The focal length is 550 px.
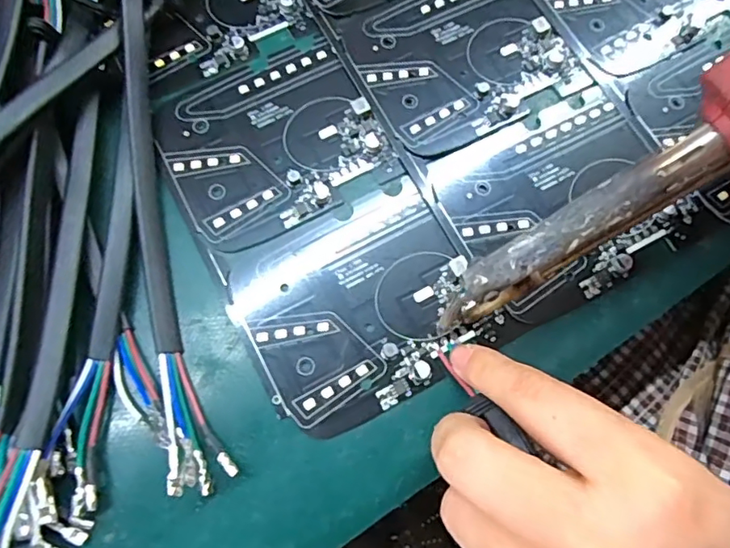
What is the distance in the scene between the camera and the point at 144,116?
0.738 feet

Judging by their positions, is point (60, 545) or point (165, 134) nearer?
point (60, 545)

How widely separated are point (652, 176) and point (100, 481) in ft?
0.664

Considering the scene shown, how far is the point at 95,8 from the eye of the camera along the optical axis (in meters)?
0.230

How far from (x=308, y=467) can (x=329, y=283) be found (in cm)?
6.7

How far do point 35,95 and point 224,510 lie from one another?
163 millimetres

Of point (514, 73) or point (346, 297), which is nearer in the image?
point (346, 297)

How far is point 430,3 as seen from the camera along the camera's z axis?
0.812ft

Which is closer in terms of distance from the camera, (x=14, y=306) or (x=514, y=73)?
(x=14, y=306)

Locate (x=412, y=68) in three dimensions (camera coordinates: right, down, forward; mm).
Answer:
(21, -89, 238)

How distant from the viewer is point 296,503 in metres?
0.189

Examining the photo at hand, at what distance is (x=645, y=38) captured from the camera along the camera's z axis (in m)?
0.245

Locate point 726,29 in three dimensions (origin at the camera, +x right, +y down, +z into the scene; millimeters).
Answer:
(165, -112, 251)

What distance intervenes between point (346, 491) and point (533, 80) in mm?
185

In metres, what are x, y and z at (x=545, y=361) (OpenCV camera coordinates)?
(0.068, 0.033, 0.205)

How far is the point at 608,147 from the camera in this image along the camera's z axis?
0.753ft

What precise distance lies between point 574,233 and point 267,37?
0.535ft

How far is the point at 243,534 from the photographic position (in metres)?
0.186

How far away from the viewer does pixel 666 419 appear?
29.7 centimetres

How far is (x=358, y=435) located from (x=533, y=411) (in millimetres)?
67

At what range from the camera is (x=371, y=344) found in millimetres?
206
